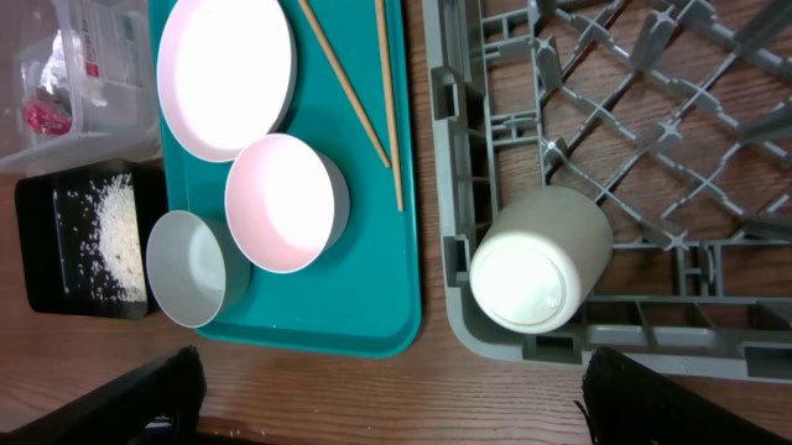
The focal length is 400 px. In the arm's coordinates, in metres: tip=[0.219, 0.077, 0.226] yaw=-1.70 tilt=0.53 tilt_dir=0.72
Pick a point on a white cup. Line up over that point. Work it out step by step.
White cup: at (542, 252)
Where the gripper would land: (490, 270)
Gap right in the picture ≈ 0.025 m
Gap up in the picture ≈ 0.010 m
Picture right, in the arm's axes = (cos(yaw), sin(yaw)) = (cos(-1.70), sin(-1.70)) = (-0.129, -0.992)
Picture up, in the arm's axes = (-sin(yaw), cos(yaw)) = (0.992, -0.129)
Move = gap right * picture right + gap up * picture up = 0.025 * (-0.129, -0.992) + 0.010 * (0.992, -0.129) = (0.007, -0.026) m
Goal = tip + move = (0.219, 0.077) + (0.007, -0.026) = (0.226, 0.051) m
Length of the move = sqrt(0.007^2 + (-0.026)^2) = 0.027 m
Already lined up (within 0.02 m)? 0.027 >= 0.02, so no
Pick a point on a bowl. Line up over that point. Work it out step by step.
Bowl: at (287, 193)
Where the gripper would land: (490, 270)
Gap right in the picture ≈ -0.214 m
Gap up in the picture ≈ 0.035 m
Picture right, in the arm's axes = (cos(yaw), sin(yaw)) = (cos(-1.70), sin(-1.70)) = (-0.129, -0.992)
Picture up, in the arm's axes = (-sin(yaw), cos(yaw)) = (0.992, -0.129)
Move = gap right * picture right + gap up * picture up = -0.214 * (-0.129, -0.992) + 0.035 * (0.992, -0.129) = (0.062, 0.208) m
Goal = tip + move = (0.219, 0.077) + (0.062, 0.208) = (0.281, 0.285) m
Length of the move = sqrt(0.062^2 + 0.208^2) = 0.217 m
Already lined up (within 0.02 m)? 0.217 >= 0.02, so no
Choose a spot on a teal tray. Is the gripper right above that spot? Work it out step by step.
Teal tray: at (339, 308)
Where the gripper would land: (490, 270)
Gap right in the picture ≈ -0.163 m
Gap up in the picture ≈ -0.074 m
Picture right, in the arm's axes = (cos(yaw), sin(yaw)) = (cos(-1.70), sin(-1.70)) = (-0.129, -0.992)
Picture up, in the arm's axes = (-sin(yaw), cos(yaw)) = (0.992, -0.129)
Move = gap right * picture right + gap up * picture up = -0.163 * (-0.129, -0.992) + (-0.074) * (0.992, -0.129) = (-0.052, 0.171) m
Goal = tip + move = (0.219, 0.077) + (-0.052, 0.171) = (0.167, 0.248) m
Length of the move = sqrt((-0.052)^2 + 0.171^2) = 0.179 m
Lined up (within 0.02 m)? 0.179 >= 0.02, so no
